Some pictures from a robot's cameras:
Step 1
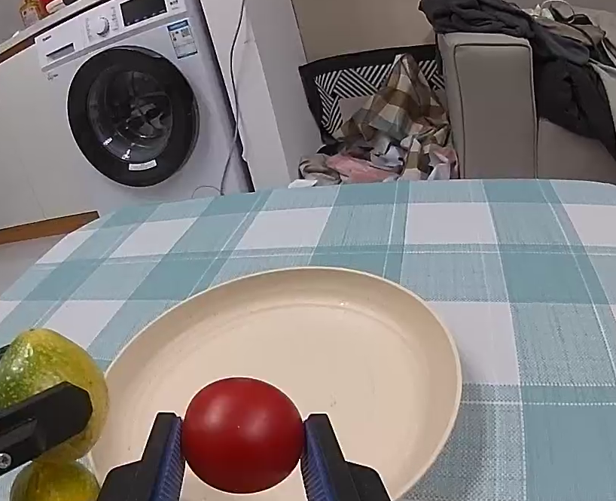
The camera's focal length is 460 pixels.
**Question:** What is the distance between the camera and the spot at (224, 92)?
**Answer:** 148.5cm

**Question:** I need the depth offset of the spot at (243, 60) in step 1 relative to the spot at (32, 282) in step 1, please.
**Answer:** 93.0cm

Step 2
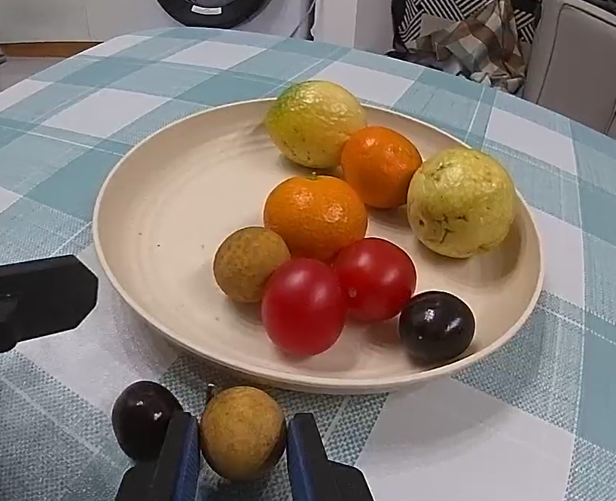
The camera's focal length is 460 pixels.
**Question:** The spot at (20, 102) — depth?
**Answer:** 37.2cm

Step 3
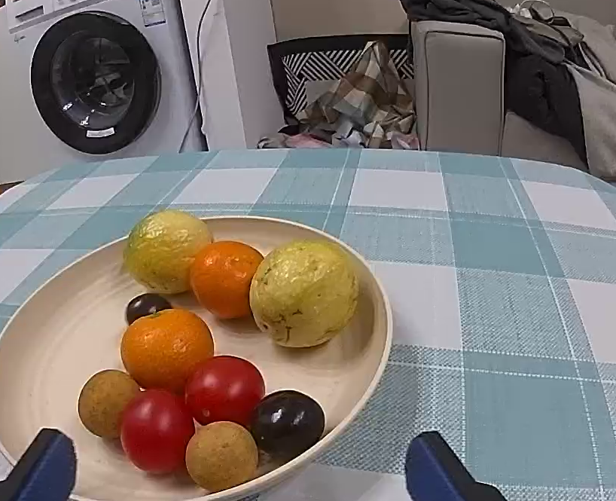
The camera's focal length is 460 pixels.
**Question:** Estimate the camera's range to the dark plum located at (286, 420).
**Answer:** 16.2cm

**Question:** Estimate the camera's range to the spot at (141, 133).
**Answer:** 146.8cm

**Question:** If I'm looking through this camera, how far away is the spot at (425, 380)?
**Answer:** 21.5cm

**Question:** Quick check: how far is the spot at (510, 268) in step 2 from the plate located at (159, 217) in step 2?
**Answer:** 17.5cm

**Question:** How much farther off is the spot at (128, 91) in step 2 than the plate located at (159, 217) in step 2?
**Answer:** 14.8cm

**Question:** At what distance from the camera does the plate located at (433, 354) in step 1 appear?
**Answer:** 25.4cm

